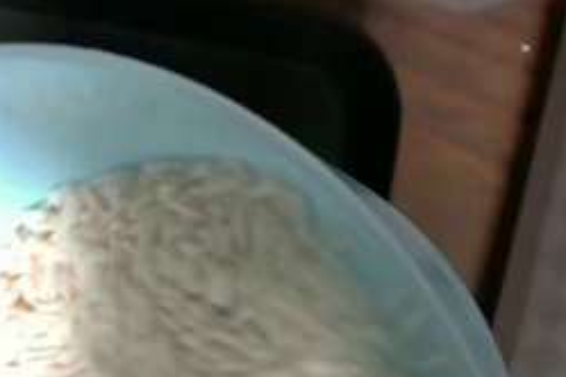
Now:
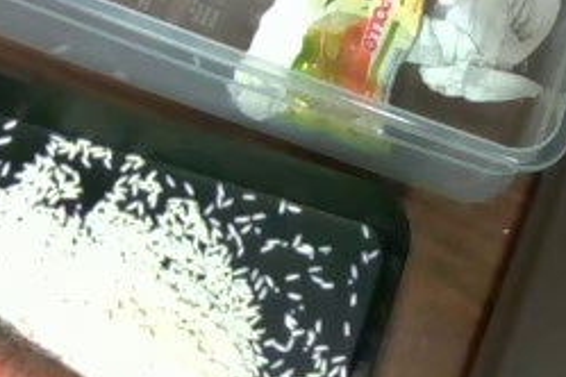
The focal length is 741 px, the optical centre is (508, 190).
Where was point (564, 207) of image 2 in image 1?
out of view
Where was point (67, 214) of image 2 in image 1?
out of view
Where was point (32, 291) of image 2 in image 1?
out of view
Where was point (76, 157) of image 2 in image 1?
out of view
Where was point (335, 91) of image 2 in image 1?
out of view
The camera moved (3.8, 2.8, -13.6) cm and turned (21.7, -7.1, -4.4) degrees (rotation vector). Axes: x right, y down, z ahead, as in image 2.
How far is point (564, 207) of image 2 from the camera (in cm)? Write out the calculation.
In image 1: out of view, so can't triangulate
Depth by eye ≈ 39.2 cm
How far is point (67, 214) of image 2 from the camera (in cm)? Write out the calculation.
In image 1: out of view, so can't triangulate
Depth by eye ≈ 34.0 cm
